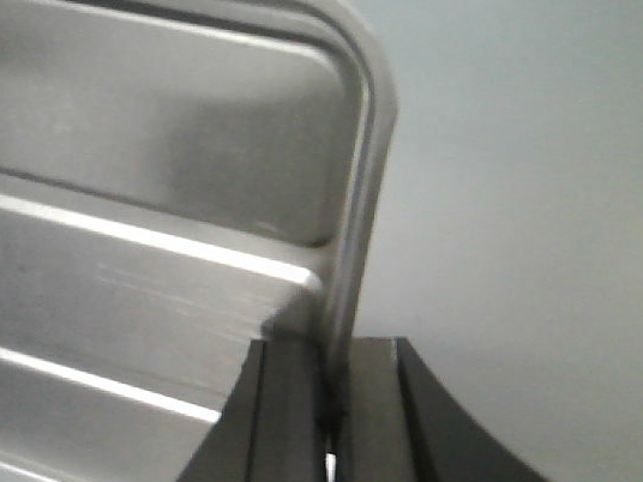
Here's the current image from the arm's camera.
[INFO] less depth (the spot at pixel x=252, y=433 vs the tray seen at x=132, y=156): The spot at pixel x=252, y=433
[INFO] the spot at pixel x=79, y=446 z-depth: 14.0 cm
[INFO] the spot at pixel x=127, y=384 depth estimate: 13.3 cm
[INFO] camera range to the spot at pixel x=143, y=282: 12.3 cm
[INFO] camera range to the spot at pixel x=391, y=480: 7.9 cm
